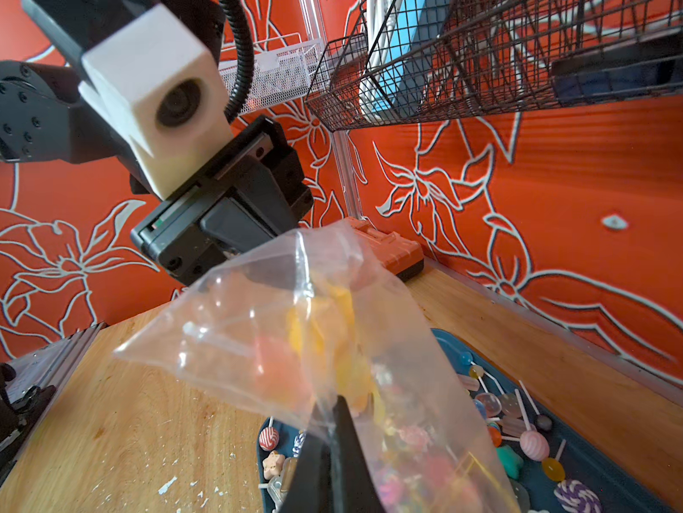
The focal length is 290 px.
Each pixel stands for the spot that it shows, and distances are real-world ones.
Work out how far pixel (95, 263) is from pixel (321, 129). A rough figure will do.
Around 26 inches.
How far off is pixel (32, 293) from whoever took this picture? A rough figure will do.
Around 25 inches.
How far away from the viewer does pixel (410, 253) sit? A rough figure will do.
Around 21 inches.
